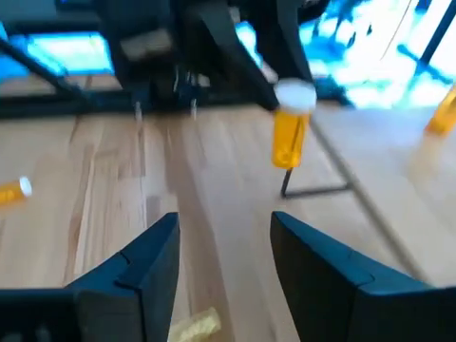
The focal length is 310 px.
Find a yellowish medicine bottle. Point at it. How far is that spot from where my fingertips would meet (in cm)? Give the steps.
Where the fingertips would meet: at (231, 224), depth ≈ 10.9 cm
Yellowish medicine bottle: at (294, 91), depth ≈ 20.4 cm
Ahead = object depth − fingertip depth = 20.4 − 10.9 = 9.5 cm
Right of the fingertips ≈ 5.2 cm
Down from the fingertips ≈ -7.2 cm
Distance = √(ahead² + right² + down²) = √(9.5² + 5.2² + (-7.2)²) = 13.0 cm
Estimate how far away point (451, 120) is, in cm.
32.3
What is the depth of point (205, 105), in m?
0.620
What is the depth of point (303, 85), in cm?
21.0
